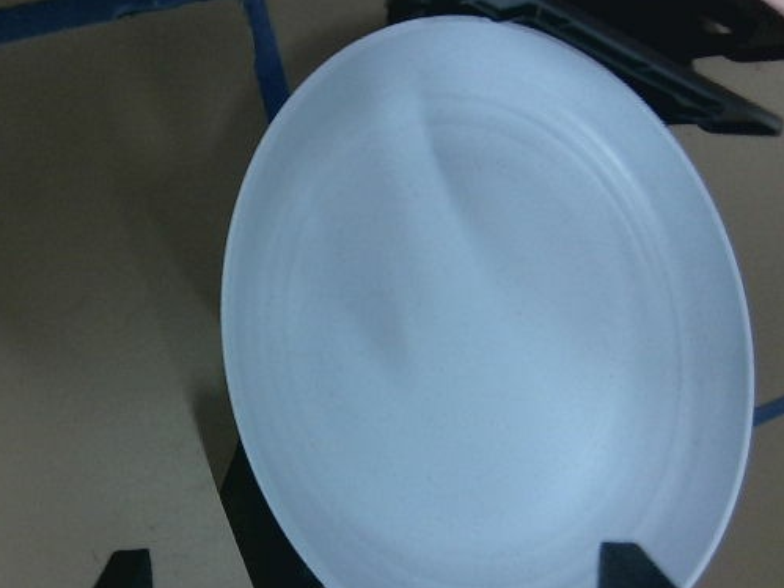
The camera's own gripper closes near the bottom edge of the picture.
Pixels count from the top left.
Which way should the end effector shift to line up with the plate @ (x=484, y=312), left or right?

right

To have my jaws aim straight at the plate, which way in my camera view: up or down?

up

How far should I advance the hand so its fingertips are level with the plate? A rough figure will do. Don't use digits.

one hundred four millimetres

